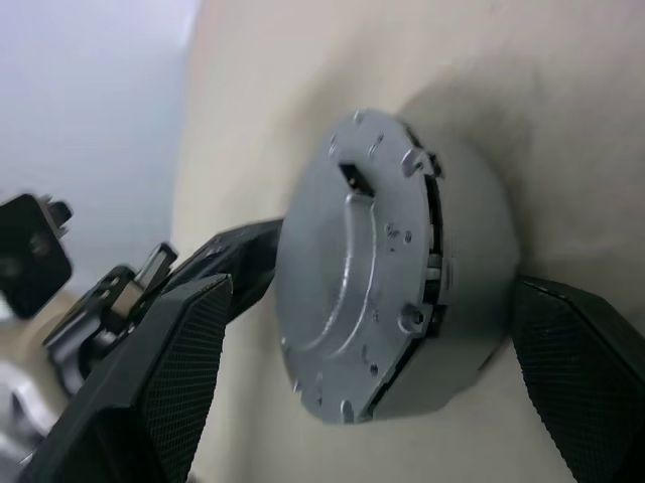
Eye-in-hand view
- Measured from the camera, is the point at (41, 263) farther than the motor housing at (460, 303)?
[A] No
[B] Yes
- [B]
